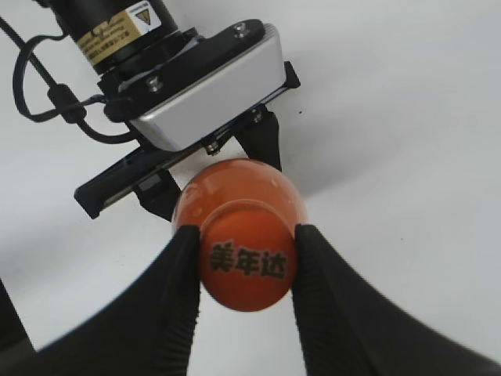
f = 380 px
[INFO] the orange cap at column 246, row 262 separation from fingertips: 2 centimeters
